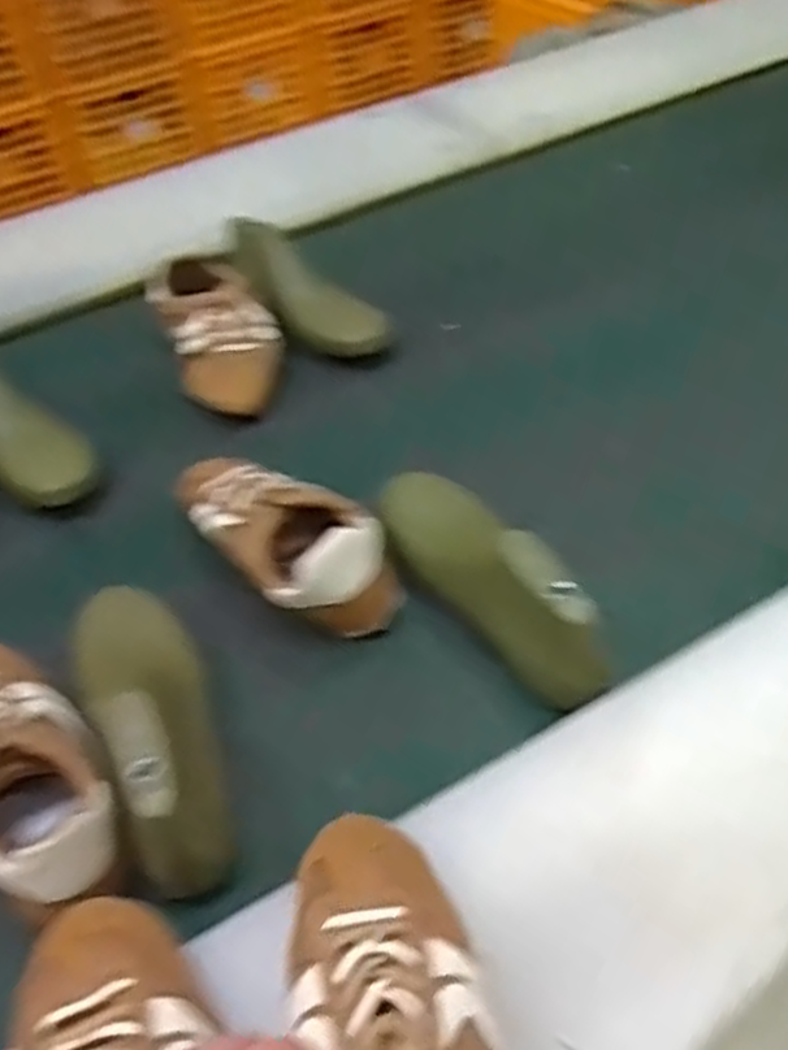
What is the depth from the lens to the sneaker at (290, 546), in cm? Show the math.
Edges: (176, 487), (404, 600)
Real size across the view ≈ 21.5 cm
Apparent size = √((404 - 176)² + (600 - 487)²) = 254 px
Focal length ≈ 1010 px
Distance = focal length · real size / apparent size = 1010 · 21.5 / 254 = 85.5 cm
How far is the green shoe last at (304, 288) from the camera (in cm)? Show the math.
Edges: (229, 222), (388, 348)
Real size across the view ≈ 23.3 cm
Apparent size = √((388 - 229)² + (348 - 222)²) = 203 px
Distance = focal length · real size / apparent size = 1010 · 23.3 / 203 = 115.9 cm
